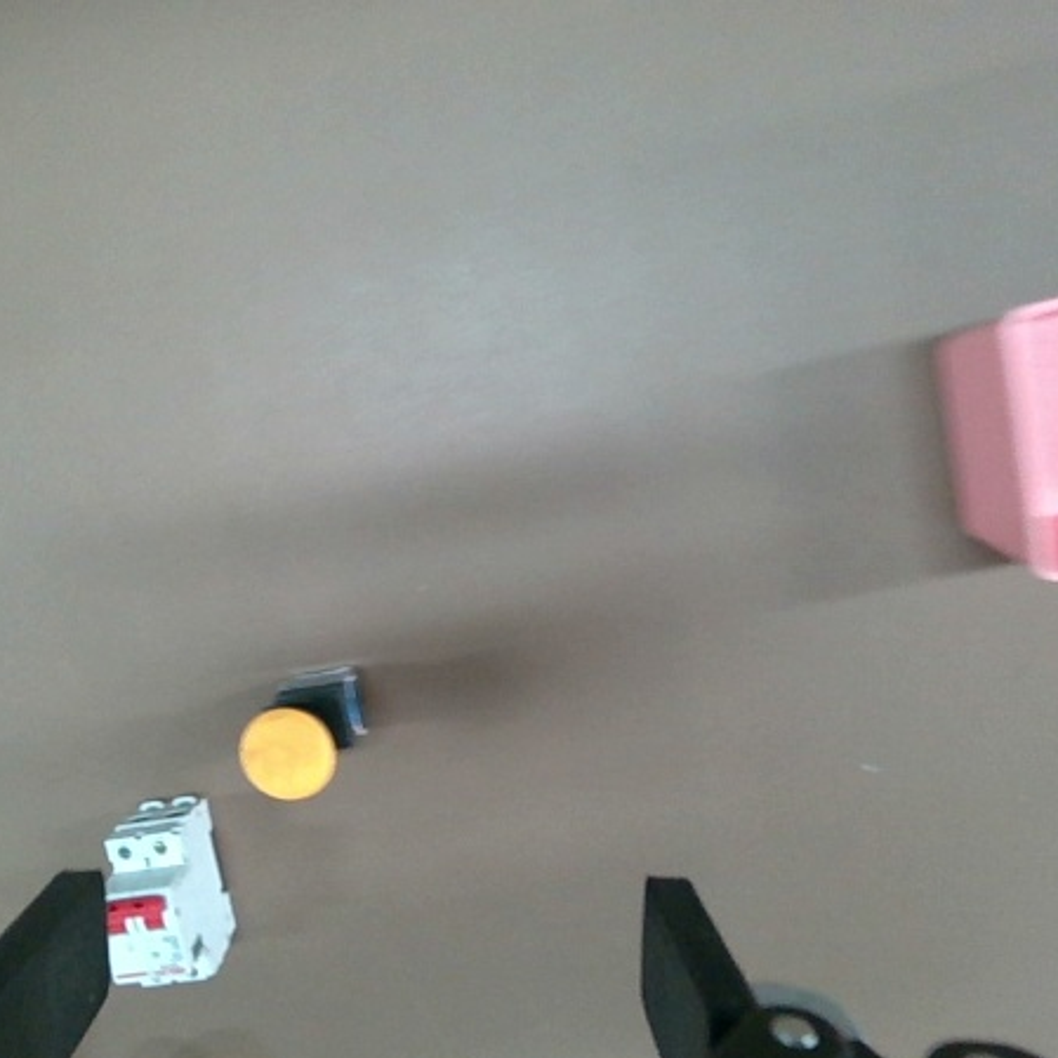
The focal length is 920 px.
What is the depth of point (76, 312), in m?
0.42
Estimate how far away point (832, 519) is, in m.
0.43
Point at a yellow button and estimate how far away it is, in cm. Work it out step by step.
Location: (288, 755)
Edge pixels: (241, 754), (335, 754)
Span in the image = 335 - 241 = 94 px
True span ≈ 4.0 cm
Depth = focal length × true span / span in the image = 920 × 4.0 / 94 = 39.1 cm
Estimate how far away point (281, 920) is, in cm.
47.1
